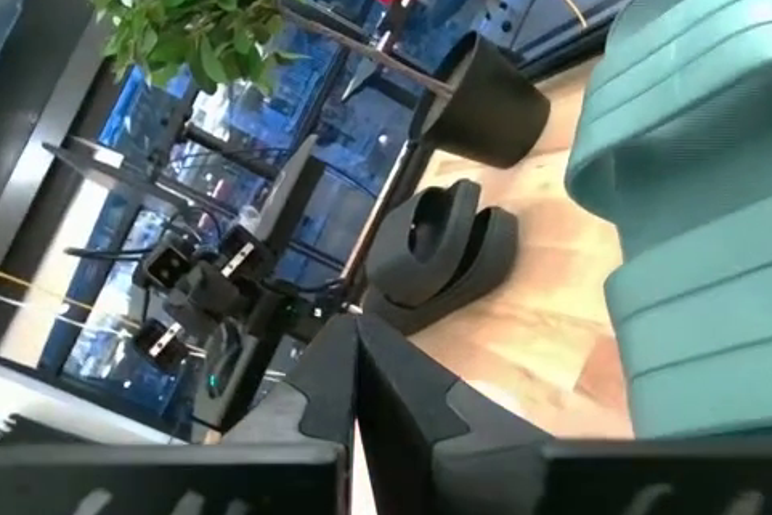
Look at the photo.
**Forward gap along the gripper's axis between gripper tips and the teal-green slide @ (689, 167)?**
0.12 m

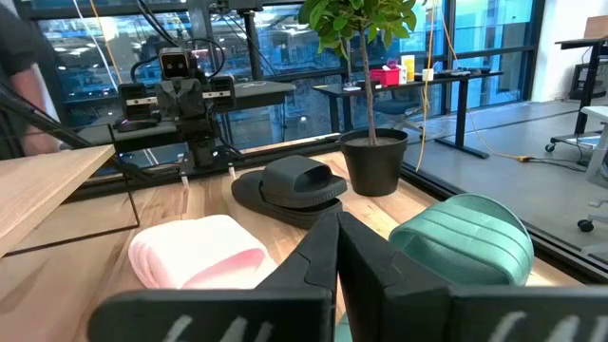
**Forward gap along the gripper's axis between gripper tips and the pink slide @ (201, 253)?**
0.14 m

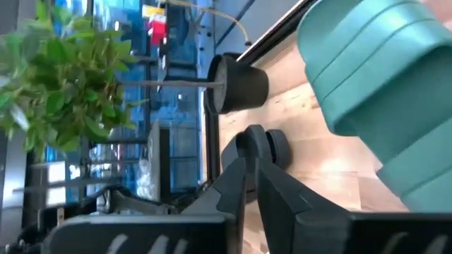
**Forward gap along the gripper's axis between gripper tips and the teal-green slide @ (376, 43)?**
0.09 m

